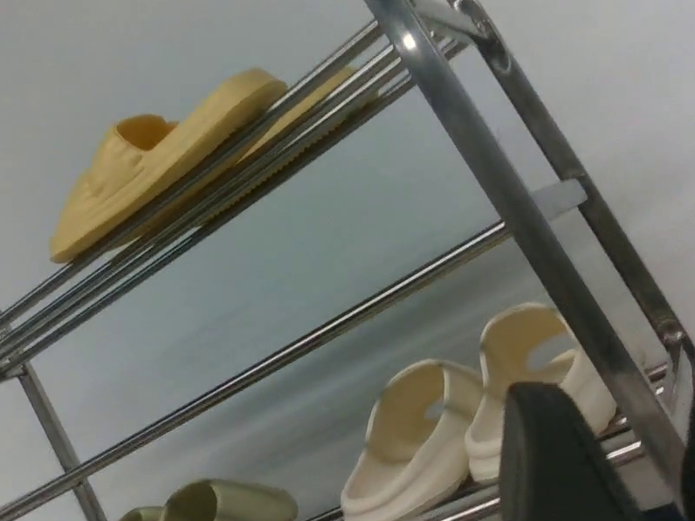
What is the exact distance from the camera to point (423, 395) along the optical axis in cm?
58.7

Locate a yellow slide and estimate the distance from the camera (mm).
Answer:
[161,157], 453 mm

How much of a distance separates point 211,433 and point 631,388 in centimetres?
55.2

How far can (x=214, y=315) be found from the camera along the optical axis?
843 millimetres

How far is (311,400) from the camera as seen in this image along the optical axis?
0.809 meters

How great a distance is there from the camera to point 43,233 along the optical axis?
93.4 cm

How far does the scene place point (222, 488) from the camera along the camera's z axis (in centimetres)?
62.0

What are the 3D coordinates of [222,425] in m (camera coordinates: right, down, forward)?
(-0.135, 0.179, 0.850)

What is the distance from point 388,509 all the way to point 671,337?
240 mm

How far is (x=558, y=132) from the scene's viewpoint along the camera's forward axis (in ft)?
1.862

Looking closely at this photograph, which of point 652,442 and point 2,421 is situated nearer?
point 652,442

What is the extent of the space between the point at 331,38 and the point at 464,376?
397 mm

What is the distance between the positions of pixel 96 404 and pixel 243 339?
214mm

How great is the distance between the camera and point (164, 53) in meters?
0.864

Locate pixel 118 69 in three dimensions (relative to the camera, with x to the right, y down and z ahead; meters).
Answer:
(-0.261, -0.219, 0.887)

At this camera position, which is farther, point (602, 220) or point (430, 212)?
point (430, 212)

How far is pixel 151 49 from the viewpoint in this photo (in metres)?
0.870

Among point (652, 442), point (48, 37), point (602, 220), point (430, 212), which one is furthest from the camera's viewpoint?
point (48, 37)
